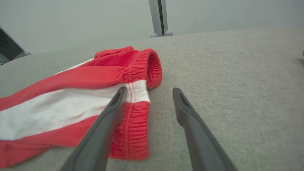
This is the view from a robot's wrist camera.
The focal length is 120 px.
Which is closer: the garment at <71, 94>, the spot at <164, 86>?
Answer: The garment at <71, 94>.
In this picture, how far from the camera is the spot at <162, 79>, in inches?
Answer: 6.0 inches.
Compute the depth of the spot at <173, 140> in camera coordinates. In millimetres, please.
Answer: 105 millimetres.
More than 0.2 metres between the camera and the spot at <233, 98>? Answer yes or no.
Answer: No.
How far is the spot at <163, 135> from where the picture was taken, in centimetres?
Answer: 10.9 centimetres.
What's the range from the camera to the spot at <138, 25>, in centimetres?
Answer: 53.8 centimetres.
